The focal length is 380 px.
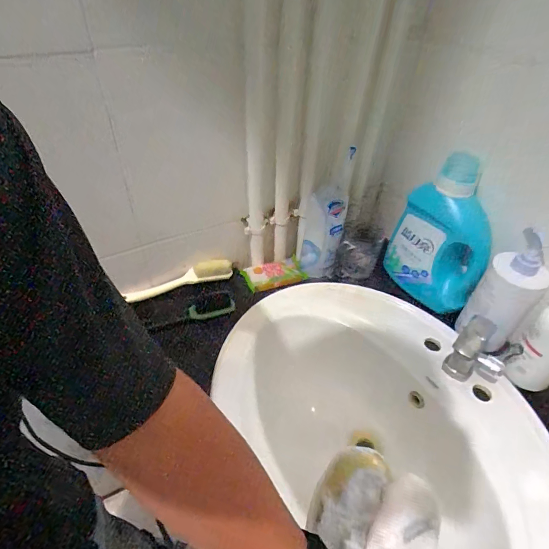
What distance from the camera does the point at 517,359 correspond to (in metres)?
0.574

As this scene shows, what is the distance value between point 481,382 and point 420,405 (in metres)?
0.097

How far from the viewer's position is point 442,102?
18.27 inches

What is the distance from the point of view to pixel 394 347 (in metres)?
0.648

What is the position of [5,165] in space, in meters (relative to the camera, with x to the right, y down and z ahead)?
(-0.171, -0.069, 0.242)

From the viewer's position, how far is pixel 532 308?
0.563m

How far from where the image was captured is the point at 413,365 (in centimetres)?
62.4

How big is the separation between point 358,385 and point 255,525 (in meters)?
0.385

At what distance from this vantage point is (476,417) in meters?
0.558

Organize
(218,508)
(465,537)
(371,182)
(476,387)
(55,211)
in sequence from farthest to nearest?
(371,182), (476,387), (465,537), (218,508), (55,211)

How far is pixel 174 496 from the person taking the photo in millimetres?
278

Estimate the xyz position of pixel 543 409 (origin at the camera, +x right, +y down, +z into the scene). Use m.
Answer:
(0.433, 0.217, 0.610)

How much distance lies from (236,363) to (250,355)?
1.13 inches

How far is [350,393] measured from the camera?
63.9 centimetres

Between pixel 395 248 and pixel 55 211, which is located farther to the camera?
pixel 395 248

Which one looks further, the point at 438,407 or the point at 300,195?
the point at 300,195

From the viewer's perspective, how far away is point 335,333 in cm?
67.6

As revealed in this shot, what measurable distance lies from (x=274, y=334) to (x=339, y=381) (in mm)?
138

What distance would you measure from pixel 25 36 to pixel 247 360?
0.560m

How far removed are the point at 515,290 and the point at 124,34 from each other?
62.0 centimetres

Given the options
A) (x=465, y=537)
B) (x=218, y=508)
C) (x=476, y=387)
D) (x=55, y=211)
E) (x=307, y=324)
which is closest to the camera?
(x=55, y=211)

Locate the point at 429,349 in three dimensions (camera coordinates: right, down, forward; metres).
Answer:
(0.261, 0.126, 0.639)

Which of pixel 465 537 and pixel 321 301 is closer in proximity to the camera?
pixel 465 537
